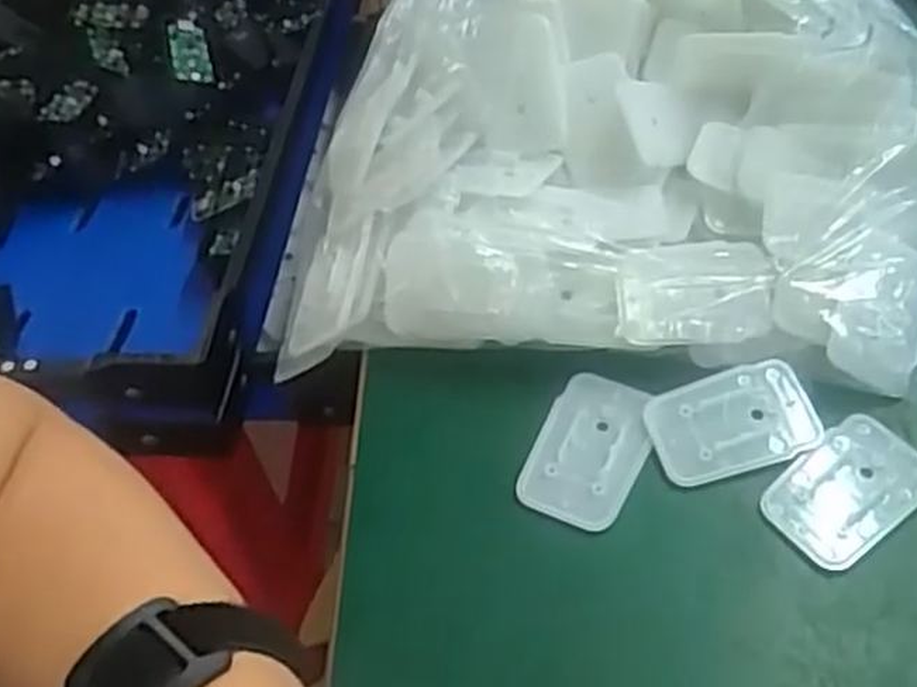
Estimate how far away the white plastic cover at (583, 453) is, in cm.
39.8
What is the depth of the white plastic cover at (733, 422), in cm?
40.4
